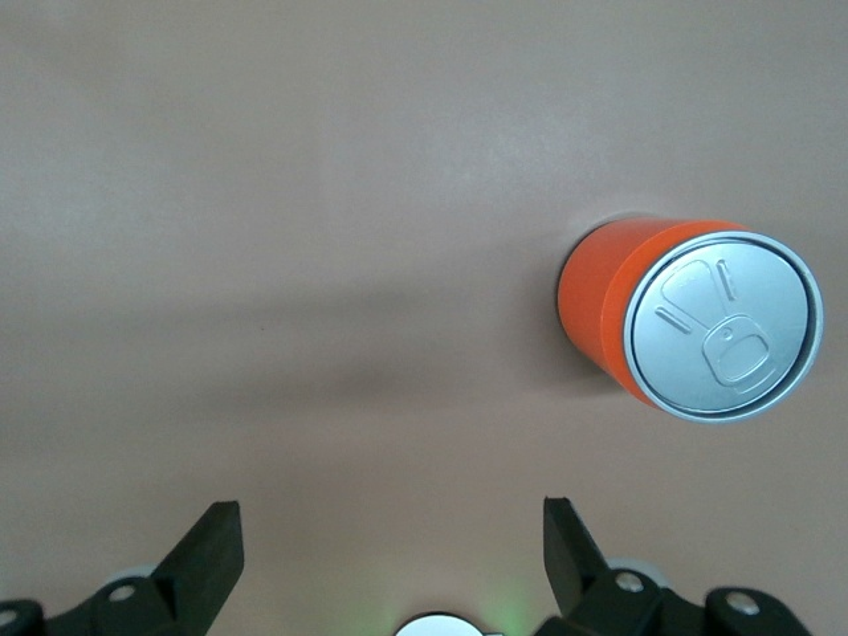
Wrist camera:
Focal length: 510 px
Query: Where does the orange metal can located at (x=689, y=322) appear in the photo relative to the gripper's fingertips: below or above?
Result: above
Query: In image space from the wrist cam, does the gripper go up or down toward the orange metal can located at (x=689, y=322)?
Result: up
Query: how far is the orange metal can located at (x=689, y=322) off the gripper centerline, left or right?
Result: right by 23.2 centimetres
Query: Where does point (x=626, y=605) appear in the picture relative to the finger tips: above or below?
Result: below
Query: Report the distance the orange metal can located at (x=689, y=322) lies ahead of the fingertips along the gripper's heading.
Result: roughly 26.3 centimetres
